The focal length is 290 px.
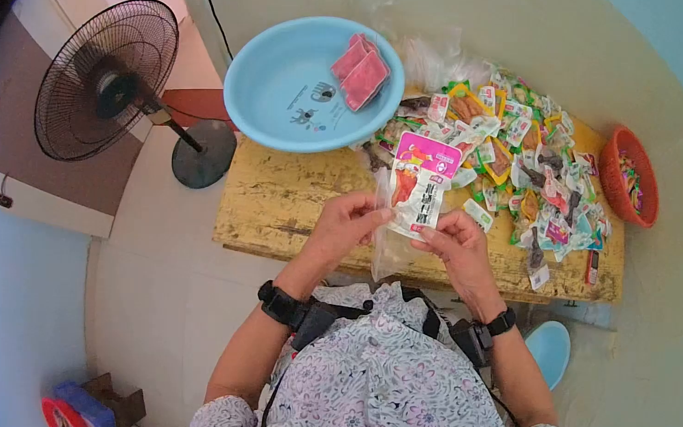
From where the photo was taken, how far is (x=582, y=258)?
2.019 feet

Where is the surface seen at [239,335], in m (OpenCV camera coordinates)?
(-0.133, 0.148, 0.316)

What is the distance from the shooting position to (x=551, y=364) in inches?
34.73

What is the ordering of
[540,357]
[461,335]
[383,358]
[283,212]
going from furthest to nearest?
[540,357] → [283,212] → [461,335] → [383,358]

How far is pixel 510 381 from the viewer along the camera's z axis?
0.287 metres

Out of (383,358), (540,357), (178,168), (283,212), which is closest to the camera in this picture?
(383,358)

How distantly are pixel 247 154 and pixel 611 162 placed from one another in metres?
1.092

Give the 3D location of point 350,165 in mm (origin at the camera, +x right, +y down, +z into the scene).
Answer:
(18, -106, 629)

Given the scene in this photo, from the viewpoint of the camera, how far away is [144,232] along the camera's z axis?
159.0 centimetres

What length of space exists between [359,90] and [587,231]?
0.752 metres

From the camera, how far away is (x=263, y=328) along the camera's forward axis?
311 mm

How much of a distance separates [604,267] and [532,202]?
0.420 meters

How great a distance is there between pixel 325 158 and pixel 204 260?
1.418 m

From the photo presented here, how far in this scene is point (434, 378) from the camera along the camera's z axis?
0.246m

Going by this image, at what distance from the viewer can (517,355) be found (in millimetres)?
296

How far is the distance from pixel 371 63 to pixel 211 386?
654mm

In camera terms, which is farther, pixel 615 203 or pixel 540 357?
pixel 540 357

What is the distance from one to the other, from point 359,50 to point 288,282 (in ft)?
1.720

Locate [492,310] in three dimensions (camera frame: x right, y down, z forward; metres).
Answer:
(0.197, 0.126, 0.320)

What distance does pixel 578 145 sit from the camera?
0.721 meters

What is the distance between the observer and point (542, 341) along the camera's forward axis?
3.070ft

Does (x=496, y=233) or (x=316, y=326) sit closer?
(x=316, y=326)

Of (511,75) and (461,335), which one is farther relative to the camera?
(511,75)
